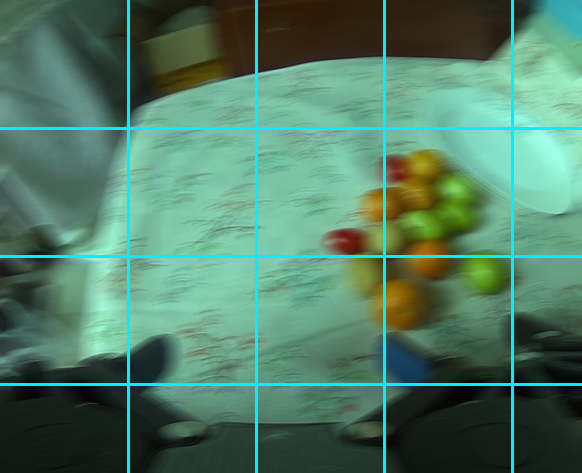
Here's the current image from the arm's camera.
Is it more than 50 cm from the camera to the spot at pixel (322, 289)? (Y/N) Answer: N
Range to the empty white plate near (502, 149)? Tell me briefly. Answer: The camera is 28.3 cm from the empty white plate near (502, 149).
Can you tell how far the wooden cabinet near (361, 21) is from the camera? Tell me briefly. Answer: 33.5 cm, roughly.
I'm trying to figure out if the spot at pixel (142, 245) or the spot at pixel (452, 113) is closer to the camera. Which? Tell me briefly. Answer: The spot at pixel (142, 245), it seems.
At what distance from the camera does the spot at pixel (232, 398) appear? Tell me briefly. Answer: That's 17.3 cm.
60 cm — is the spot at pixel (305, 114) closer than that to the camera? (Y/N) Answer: Y
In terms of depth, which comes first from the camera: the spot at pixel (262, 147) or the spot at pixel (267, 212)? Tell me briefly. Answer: That would be the spot at pixel (267, 212).
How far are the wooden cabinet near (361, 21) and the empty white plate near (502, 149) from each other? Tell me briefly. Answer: About 23.1 cm, straight-line.
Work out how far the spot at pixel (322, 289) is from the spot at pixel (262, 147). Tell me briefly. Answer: Around 16.0 cm.
